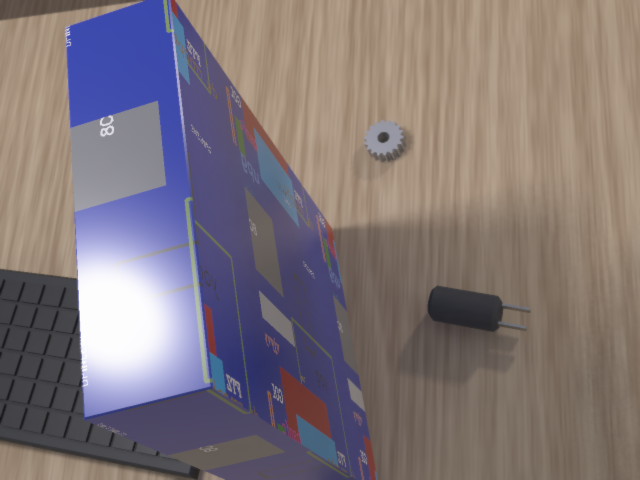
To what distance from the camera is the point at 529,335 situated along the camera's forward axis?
629mm

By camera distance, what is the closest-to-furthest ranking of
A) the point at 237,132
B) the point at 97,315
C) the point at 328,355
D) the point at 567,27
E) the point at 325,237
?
the point at 97,315 < the point at 237,132 < the point at 328,355 < the point at 325,237 < the point at 567,27

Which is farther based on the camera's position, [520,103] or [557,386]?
[520,103]

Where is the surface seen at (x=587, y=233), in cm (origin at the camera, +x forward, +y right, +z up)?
(64.5, 18.2, 0.4)

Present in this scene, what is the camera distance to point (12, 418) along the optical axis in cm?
69.7

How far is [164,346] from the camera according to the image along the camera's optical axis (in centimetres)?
37.5

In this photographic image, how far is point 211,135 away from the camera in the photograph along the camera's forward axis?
0.453 m

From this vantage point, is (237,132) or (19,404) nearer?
(237,132)

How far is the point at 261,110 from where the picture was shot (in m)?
0.761

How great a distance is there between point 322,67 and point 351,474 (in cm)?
34.6

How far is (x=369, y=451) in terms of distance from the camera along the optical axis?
61.9cm

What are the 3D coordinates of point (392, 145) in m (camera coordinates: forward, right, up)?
(0.700, 0.054, 0.070)

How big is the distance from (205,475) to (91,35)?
33.3cm

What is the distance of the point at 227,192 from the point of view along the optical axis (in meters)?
0.454

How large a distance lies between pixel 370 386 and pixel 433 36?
282mm

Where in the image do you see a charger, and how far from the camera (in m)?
(470, 309), 0.619 m

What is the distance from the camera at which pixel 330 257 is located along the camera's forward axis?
66.5 cm

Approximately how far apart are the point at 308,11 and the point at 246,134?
297 mm
